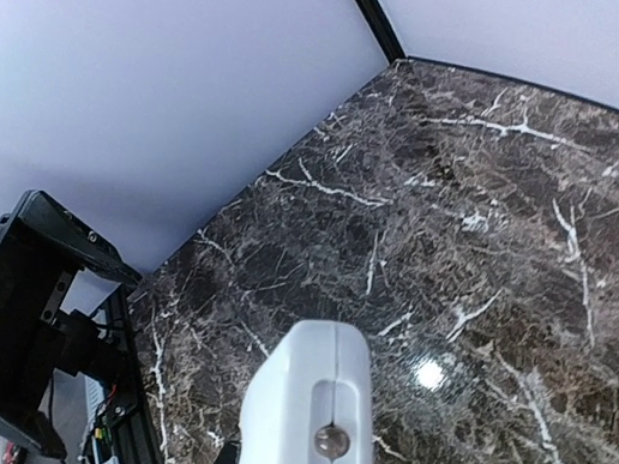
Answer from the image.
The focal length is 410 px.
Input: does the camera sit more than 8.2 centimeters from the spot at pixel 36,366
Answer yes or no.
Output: yes
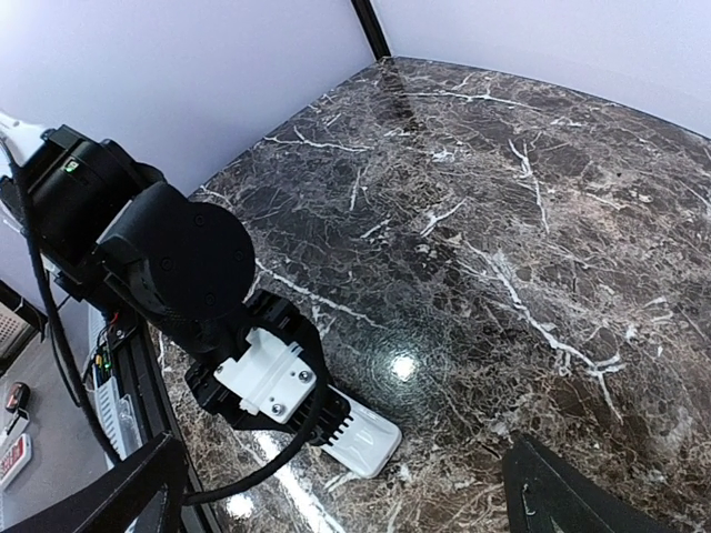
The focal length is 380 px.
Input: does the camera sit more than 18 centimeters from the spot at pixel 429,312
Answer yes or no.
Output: yes
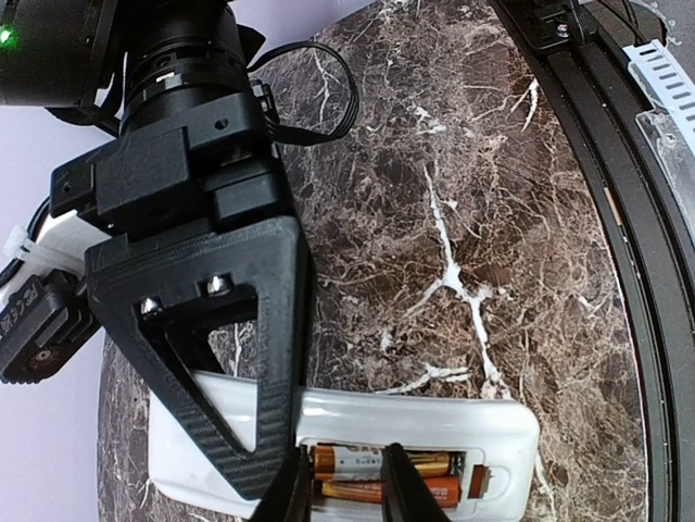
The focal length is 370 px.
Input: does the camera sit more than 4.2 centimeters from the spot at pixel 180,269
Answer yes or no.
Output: yes
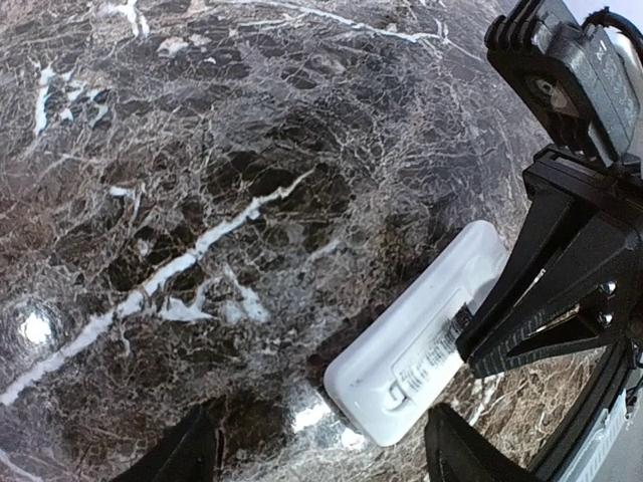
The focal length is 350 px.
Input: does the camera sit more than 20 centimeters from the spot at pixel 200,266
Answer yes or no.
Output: no
